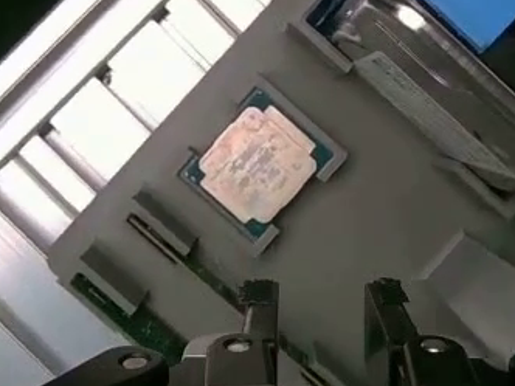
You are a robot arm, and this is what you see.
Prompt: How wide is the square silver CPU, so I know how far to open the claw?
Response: I'd say 49 millimeters.

